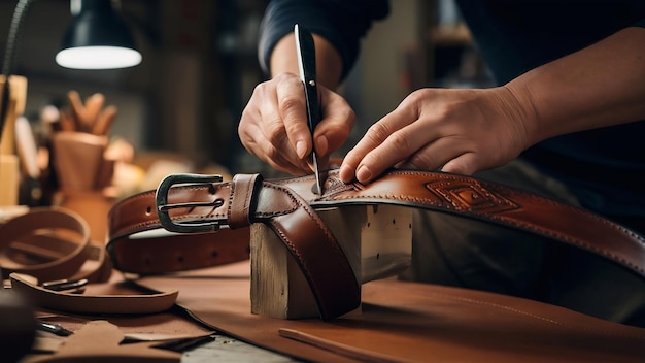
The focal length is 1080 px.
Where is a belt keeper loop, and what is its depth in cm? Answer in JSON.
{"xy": [242, 199], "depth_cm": 88.0}
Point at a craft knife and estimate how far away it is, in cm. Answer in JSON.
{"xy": [310, 88], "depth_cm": 96.5}
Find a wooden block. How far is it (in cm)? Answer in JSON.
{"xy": [358, 240], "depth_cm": 90.3}
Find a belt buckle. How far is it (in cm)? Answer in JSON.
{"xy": [167, 206], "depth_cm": 90.3}
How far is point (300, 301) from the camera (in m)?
0.876
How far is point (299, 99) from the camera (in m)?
0.973
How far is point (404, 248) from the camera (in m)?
0.983
